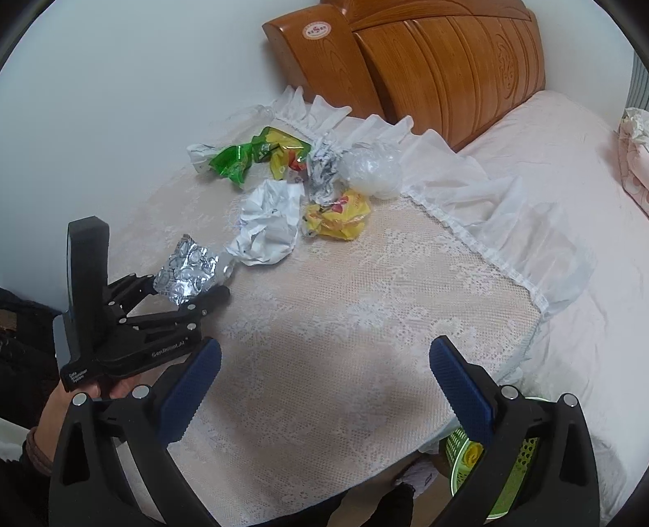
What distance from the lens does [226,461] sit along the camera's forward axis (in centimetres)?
16.2

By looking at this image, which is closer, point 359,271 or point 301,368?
point 301,368

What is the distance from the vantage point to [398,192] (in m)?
0.236

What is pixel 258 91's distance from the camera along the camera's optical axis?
1.420 feet

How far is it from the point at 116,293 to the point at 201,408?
14.0 cm

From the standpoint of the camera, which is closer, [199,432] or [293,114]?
[199,432]

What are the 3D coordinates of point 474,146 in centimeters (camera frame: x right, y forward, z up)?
(47.8, 64.5, 37.8)

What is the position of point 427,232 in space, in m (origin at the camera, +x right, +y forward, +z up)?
(0.093, 0.215, 0.028)

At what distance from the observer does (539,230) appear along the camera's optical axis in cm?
16.7

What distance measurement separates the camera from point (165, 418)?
57 millimetres

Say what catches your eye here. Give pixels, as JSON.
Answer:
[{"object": "brown wooden headboard", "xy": [440, 59]}, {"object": "bed", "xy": [551, 211]}, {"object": "white wall", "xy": [120, 100]}]

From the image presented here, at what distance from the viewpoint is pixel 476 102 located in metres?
0.539

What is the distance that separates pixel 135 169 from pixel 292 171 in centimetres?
37.5

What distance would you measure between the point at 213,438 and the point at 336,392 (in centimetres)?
13.0

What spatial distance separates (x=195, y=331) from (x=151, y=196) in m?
0.443

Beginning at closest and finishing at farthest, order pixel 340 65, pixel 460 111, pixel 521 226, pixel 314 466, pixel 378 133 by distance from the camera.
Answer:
1. pixel 314 466
2. pixel 521 226
3. pixel 378 133
4. pixel 340 65
5. pixel 460 111

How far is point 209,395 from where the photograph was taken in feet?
0.658

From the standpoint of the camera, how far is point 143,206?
43.6 centimetres
